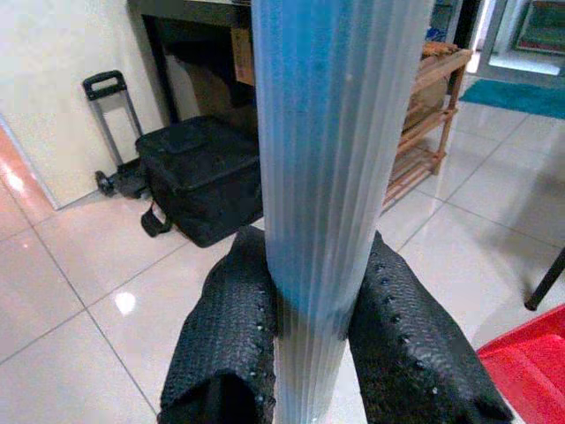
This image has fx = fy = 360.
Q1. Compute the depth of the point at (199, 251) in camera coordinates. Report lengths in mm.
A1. 1073 millimeters

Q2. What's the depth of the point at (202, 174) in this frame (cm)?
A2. 101.1 centimeters

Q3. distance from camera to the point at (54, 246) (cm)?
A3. 114.6 centimeters

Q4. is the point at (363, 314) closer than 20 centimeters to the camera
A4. Yes

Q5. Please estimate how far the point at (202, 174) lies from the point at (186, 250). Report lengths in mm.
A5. 245 millimeters

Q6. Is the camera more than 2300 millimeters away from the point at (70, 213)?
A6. No

